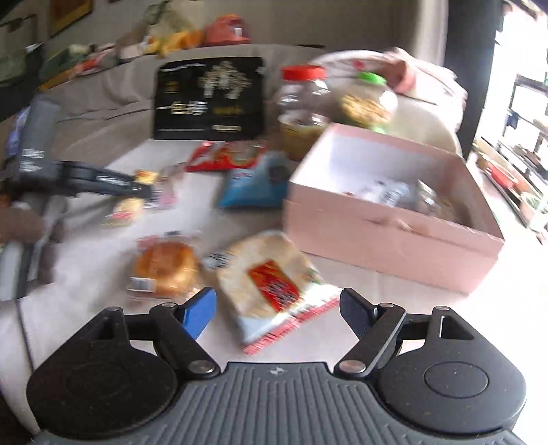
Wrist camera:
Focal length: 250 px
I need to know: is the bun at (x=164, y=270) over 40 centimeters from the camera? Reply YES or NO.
NO
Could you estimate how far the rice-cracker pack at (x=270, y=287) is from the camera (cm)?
I'd estimate 18.6 centimeters.
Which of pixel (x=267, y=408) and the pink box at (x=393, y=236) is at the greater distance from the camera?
The pink box at (x=393, y=236) lies farther out.
